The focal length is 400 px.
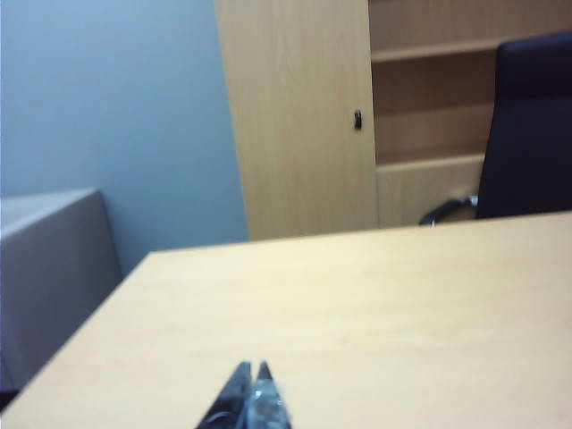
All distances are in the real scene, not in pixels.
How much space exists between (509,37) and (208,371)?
2038mm

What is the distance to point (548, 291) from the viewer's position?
61.6 centimetres

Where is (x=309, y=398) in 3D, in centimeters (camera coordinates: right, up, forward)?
(1.8, -20.5, 45.7)

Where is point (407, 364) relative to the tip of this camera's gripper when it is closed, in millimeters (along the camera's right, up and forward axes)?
(147, -142, 399)

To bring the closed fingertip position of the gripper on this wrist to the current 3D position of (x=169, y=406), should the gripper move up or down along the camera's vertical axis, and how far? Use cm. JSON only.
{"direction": "down", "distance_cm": 18.2}

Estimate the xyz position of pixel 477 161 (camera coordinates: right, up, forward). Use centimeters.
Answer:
(71.9, 21.2, 159.2)

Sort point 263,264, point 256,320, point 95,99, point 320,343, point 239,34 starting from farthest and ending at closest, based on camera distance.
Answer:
point 95,99 > point 239,34 > point 263,264 > point 256,320 > point 320,343

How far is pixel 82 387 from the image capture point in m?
0.523

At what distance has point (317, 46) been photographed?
1474mm

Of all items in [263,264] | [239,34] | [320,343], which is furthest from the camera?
[239,34]

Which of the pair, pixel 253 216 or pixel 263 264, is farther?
pixel 253 216

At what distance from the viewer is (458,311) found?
591mm

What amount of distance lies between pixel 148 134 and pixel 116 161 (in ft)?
0.786

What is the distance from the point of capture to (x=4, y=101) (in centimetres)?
211.7

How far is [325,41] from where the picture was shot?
4.815 feet

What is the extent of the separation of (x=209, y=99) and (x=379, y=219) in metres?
1.089

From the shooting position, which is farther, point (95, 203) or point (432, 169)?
point (95, 203)

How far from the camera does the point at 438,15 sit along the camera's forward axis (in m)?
1.868

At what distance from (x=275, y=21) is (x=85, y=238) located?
141.7 cm

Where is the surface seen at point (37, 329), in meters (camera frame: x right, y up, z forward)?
(-1.017, -0.452, 1.616)

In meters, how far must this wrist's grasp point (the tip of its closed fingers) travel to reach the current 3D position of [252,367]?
0.455

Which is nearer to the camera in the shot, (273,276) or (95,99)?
(273,276)

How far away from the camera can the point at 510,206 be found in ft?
4.763

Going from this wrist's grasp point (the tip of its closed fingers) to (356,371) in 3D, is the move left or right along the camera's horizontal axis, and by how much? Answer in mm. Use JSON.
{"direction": "right", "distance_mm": 85}

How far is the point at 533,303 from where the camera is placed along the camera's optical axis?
1.935 ft

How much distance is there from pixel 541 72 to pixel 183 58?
1.570m

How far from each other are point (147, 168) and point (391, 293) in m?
1.866
